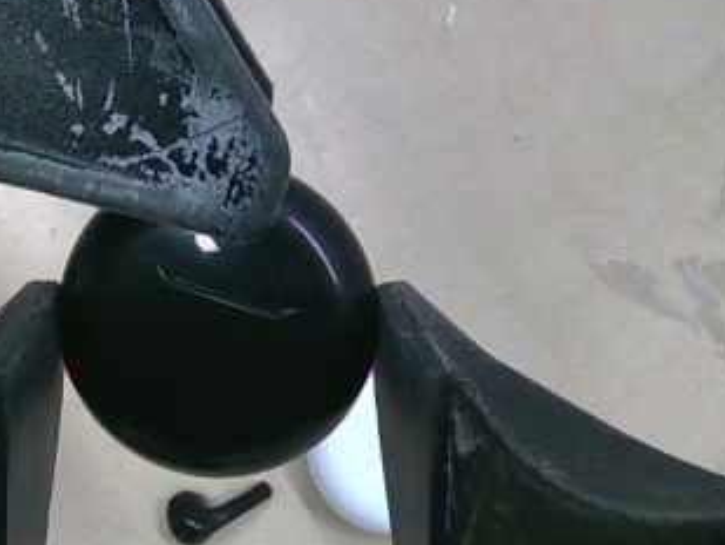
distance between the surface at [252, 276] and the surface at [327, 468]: 15.9 centimetres
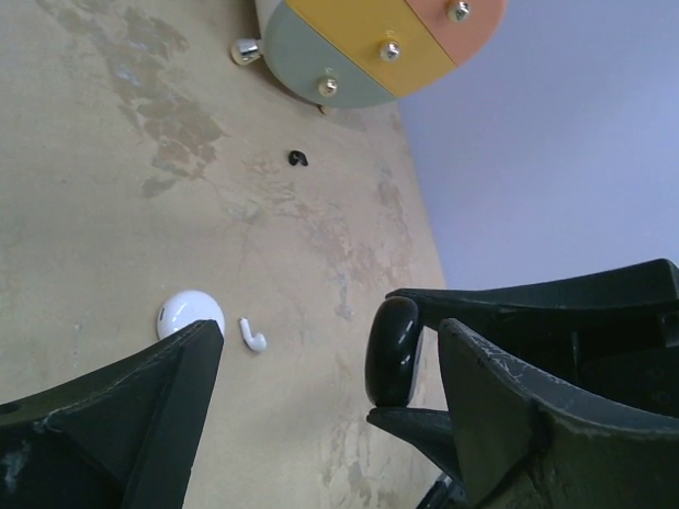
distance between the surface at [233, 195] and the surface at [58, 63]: 15.5 centimetres
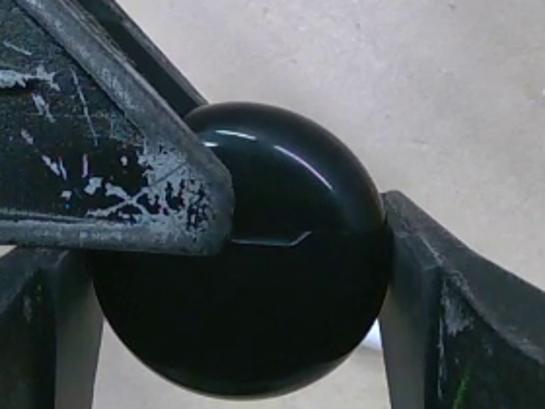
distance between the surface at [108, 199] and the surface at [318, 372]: 4.5 centimetres
